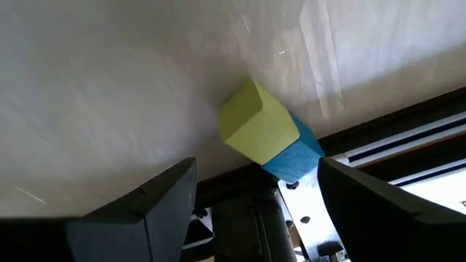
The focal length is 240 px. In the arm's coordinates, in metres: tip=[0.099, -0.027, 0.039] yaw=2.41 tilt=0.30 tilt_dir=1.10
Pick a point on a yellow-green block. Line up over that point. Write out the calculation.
Yellow-green block: pixel (259, 121)
Spot straight below the gripper: (249, 144)
Error right in the image: about 0.004 m
Error up in the image: about 0.015 m
Image right, in the arm's axes = (cos(yaw), sin(yaw)) = (cos(2.41), sin(2.41)) = (-0.744, 0.668)
Image up, in the arm's axes = (-sin(yaw), cos(yaw)) = (-0.668, -0.744)
Move = error right * image right + error up * image up = 0.004 * (-0.744, 0.668) + 0.015 * (-0.668, -0.744) = (-0.013, -0.008) m
New position = tip + move = (0.099, -0.027) + (-0.013, -0.008) = (0.086, -0.035) m
Length of the move = sqrt((-0.013)^2 + (-0.008)^2) = 0.015 m
Lined up already (within 0.02 m)? 0.015 < 0.02, so yes
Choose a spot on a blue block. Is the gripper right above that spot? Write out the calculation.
Blue block: pixel (298, 157)
Spot straight below the gripper: (249, 144)
Error right in the image: about 0.030 m
Error up in the image: about -0.015 m
Image right, in the arm's axes = (cos(yaw), sin(yaw)) = (cos(2.41), sin(2.41)) = (-0.744, 0.668)
Image up, in the arm's axes = (-sin(yaw), cos(yaw)) = (-0.668, -0.744)
Move = error right * image right + error up * image up = 0.030 * (-0.744, 0.668) + (-0.015) * (-0.668, -0.744) = (-0.012, 0.031) m
New position = tip + move = (0.099, -0.027) + (-0.012, 0.031) = (0.087, 0.004) m
Length of the move = sqrt((-0.012)^2 + 0.031^2) = 0.033 m
Lined up (within 0.02 m)? 0.033 >= 0.02, so no
